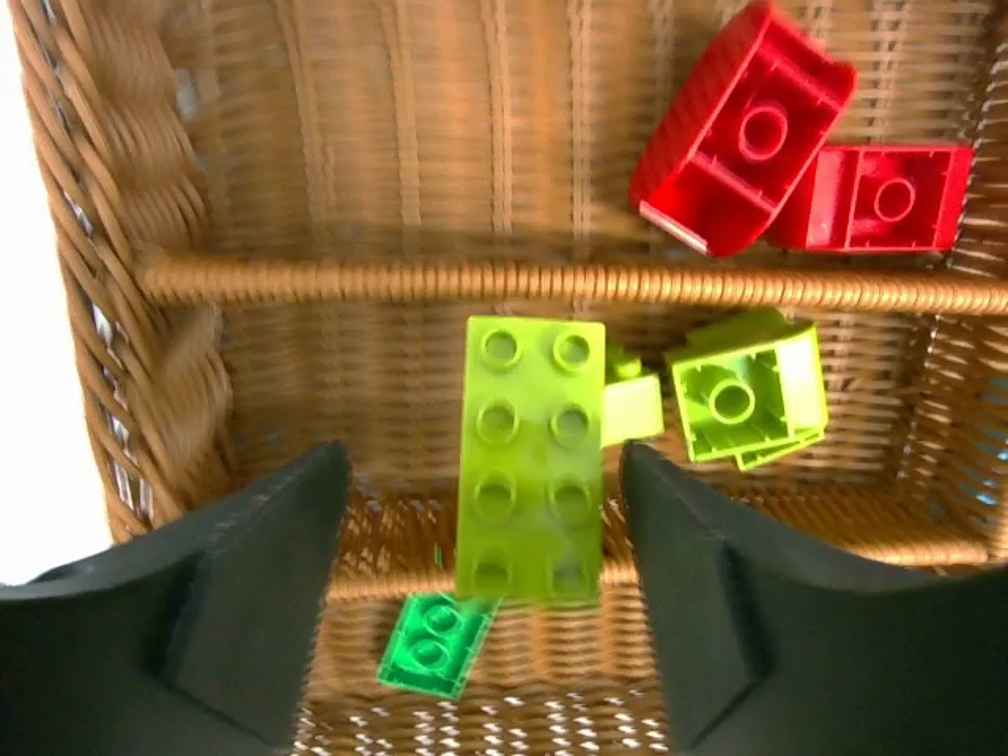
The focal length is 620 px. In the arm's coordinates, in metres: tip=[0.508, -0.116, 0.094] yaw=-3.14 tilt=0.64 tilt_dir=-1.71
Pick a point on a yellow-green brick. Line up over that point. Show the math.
Yellow-green brick: at (533, 457)
Where the gripper would land: (482, 455)
Error right in the image ≈ 0.009 m
Error up in the image ≈ 0.006 m
Image right, in the arm's axes = (cos(yaw), sin(yaw)) = (cos(-3.14), sin(-3.14)) = (-1.000, -0.002)
Image up, in the arm's axes = (-sin(yaw), cos(yaw)) = (0.002, -1.000)
Move = error right * image right + error up * image up = 0.009 * (-1.000, -0.002) + 0.006 * (0.002, -1.000) = (-0.009, -0.006) m
New position = tip + move = (0.508, -0.116) + (-0.009, -0.006) = (0.499, -0.122) m
Distance to move = sqrt((-0.009)^2 + (-0.006)^2) = 0.011 m
Lined up to begin with (within 0.02 m)? 0.011 < 0.02, so yes
